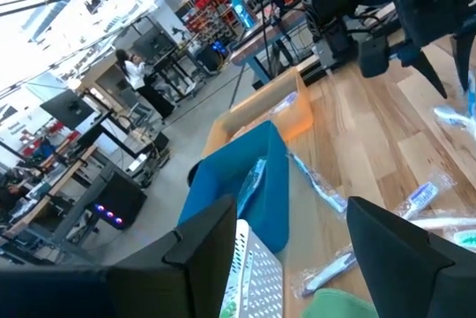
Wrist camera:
Q1. In 3D, how far are the fingertips from the green cloth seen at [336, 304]? (Unit: m) Use a full sentence.
A1. From the end effector fingertips to the green cloth it is 0.216 m.

